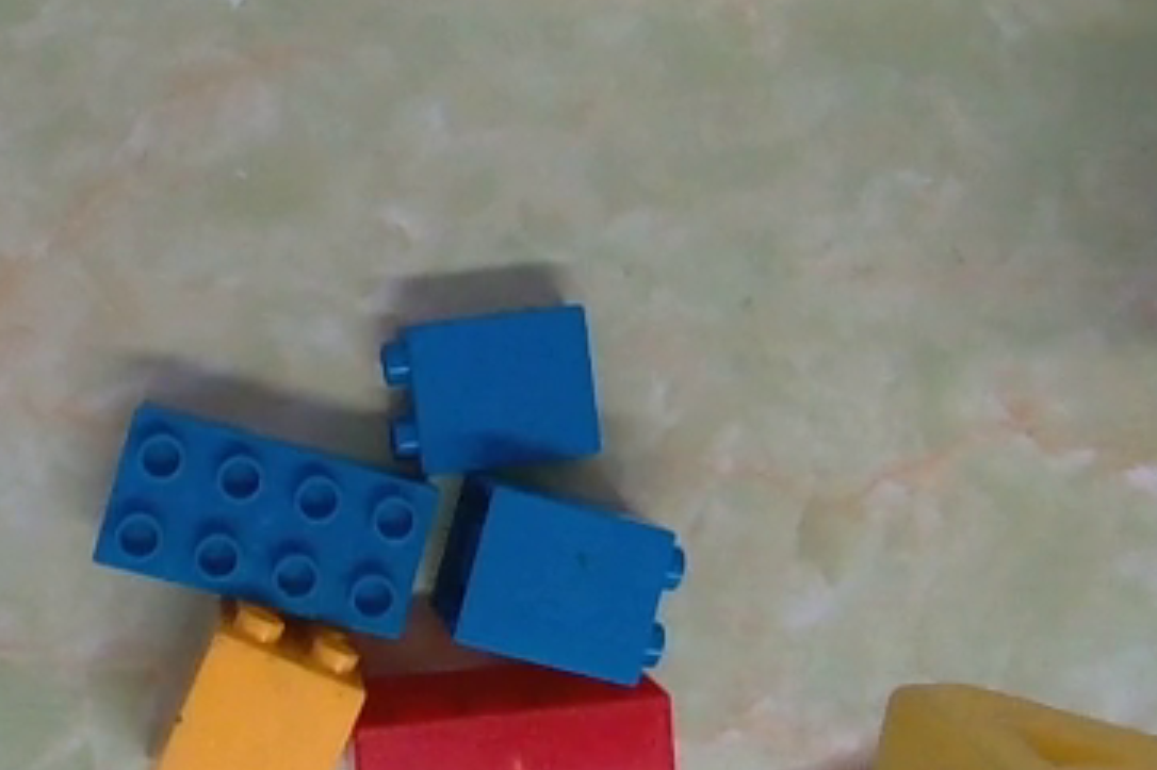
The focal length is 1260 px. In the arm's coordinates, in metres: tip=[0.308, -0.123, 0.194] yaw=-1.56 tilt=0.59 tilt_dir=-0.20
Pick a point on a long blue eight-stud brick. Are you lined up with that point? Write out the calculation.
Long blue eight-stud brick: pixel (305, 531)
Going straight down, the gripper lands at: (306, 473)
Error right in the picture ~ 0.000 m
Error up in the picture ~ -0.012 m
Picture right, in the arm's axes = (cos(yaw), sin(yaw)) = (cos(-1.56), sin(-1.56)) = (0.011, -1.000)
Picture up, in the arm's axes = (-sin(yaw), cos(yaw)) = (1.000, 0.011)
Move = error right * picture right + error up * picture up = 0.000 * (0.011, -1.000) + (-0.012) * (1.000, 0.011) = (-0.012, 0.000) m
Target = tip + move = (0.308, -0.123) + (-0.012, 0.000) = (0.296, -0.123) m
Distance to move = sqrt((-0.012)**2 + 0.000**2) = 0.012 m
Lined up (within 0.02 m)? 0.012 < 0.02, so yes
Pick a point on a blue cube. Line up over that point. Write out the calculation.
Blue cube: pixel (503, 394)
Going straight down, the gripper lands at: (306, 473)
Error right in the picture ~ 0.041 m
Error up in the picture ~ 0.016 m
Picture right, in the arm's axes = (cos(yaw), sin(yaw)) = (cos(-1.56), sin(-1.56)) = (0.011, -1.000)
Picture up, in the arm's axes = (-sin(yaw), cos(yaw)) = (1.000, 0.011)
Move = error right * picture right + error up * picture up = 0.041 * (0.011, -1.000) + 0.016 * (1.000, 0.011) = (0.016, -0.041) m
Target = tip + move = (0.308, -0.123) + (0.016, -0.041) = (0.324, -0.164) m
Distance to move = sqrt(0.016**2 + (-0.041)**2) = 0.044 m
Lined up before the move (within 0.02 m)? 0.044 >= 0.02, so no
